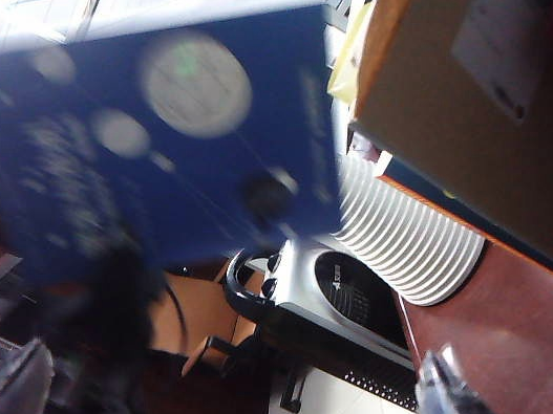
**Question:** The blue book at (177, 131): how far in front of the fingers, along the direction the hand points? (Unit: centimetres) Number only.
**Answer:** 19.5

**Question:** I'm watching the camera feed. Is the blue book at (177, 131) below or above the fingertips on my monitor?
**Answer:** above

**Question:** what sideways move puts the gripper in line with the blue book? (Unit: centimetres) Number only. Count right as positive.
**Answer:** -5.0

